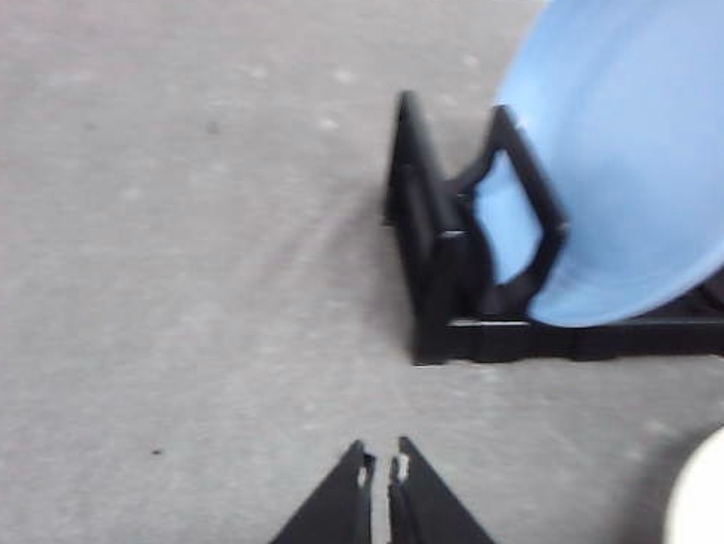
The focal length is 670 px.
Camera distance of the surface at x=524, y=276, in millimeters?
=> I'd say 305 mm.
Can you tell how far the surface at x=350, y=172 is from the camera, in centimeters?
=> Estimated at 42.9 cm.
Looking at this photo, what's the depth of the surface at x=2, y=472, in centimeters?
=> I'd say 25.5 cm.
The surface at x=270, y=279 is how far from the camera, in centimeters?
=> Its depth is about 34.8 cm.
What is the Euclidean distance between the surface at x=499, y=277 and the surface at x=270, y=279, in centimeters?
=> Best guess: 11.7 cm.
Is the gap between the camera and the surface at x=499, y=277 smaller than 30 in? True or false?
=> true
